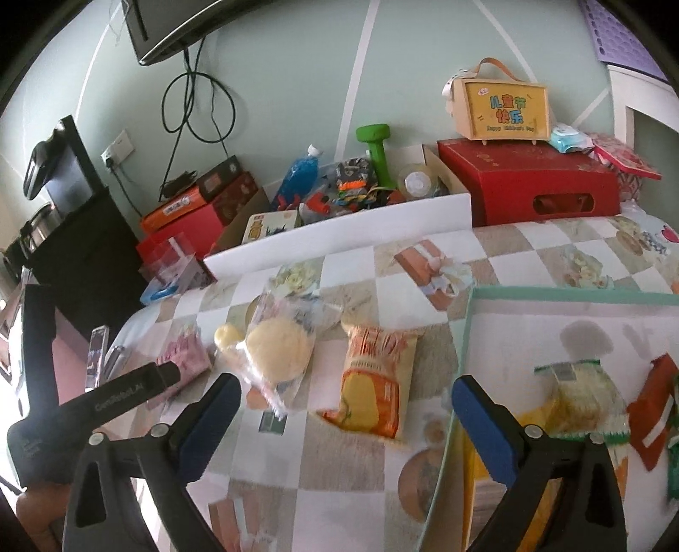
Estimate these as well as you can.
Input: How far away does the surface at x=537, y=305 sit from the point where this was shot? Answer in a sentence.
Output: Its depth is about 0.175 m.
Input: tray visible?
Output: yes
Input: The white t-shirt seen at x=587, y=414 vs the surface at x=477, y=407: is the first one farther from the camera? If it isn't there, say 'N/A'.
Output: N/A
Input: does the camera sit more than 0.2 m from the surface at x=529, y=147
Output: yes
